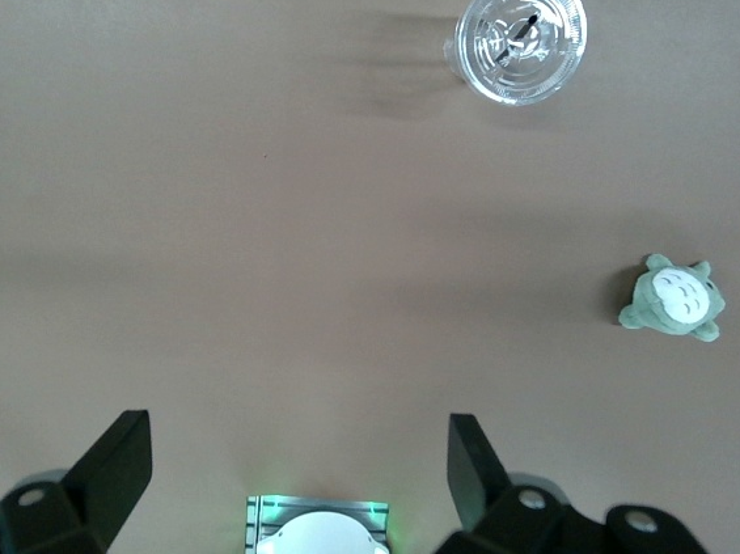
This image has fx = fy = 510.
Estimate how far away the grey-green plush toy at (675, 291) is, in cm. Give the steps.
True size ≈ 7.6 cm
Opposite edges: (668, 333), (680, 266)
Apparent size = √((680 - 668)² + (333 - 266)²) = 68 px
Depth = focal length × true size / apparent size = 510 × 7.6 / 68 = 57.0 cm
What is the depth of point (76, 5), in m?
0.501
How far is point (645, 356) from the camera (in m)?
0.636
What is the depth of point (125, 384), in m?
0.635
